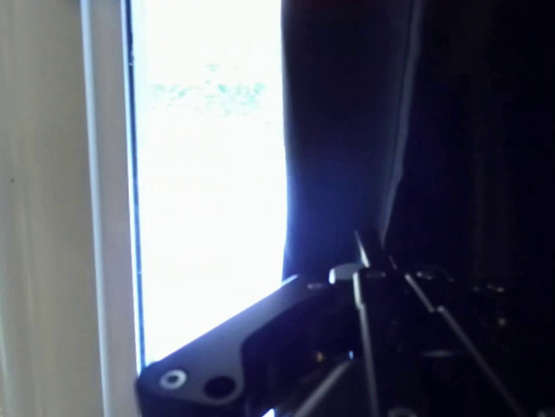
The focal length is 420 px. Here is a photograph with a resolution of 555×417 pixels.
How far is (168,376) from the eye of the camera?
8.7 cm

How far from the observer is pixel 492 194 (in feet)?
0.697

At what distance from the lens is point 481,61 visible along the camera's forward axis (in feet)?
0.646

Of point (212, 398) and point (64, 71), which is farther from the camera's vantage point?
point (64, 71)

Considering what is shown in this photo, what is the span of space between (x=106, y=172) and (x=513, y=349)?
0.190 meters

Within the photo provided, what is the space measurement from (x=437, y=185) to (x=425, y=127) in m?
0.030

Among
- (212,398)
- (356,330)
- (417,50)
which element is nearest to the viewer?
(212,398)

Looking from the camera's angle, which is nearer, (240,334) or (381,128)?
(240,334)

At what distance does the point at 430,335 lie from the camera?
10.5 centimetres

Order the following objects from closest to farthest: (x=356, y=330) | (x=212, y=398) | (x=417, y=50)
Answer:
1. (x=212, y=398)
2. (x=356, y=330)
3. (x=417, y=50)

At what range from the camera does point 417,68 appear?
19.7cm

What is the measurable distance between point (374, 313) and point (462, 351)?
2.0 cm

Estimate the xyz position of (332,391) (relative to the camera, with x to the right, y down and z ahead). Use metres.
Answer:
(0.011, 0.037, 0.084)

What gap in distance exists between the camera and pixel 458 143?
208 millimetres

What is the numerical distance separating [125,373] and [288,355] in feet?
0.513

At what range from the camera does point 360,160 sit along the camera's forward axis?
0.205 meters

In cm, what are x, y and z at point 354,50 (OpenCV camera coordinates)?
(3.5, -7.3, 19.4)

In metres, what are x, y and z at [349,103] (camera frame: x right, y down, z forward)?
(0.034, -0.050, 0.199)

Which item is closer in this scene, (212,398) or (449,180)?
(212,398)

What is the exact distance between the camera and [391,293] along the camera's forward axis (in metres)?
0.116

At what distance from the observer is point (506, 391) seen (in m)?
0.073

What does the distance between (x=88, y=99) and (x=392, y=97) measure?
143 millimetres

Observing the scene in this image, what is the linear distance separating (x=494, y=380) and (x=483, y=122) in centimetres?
16.0
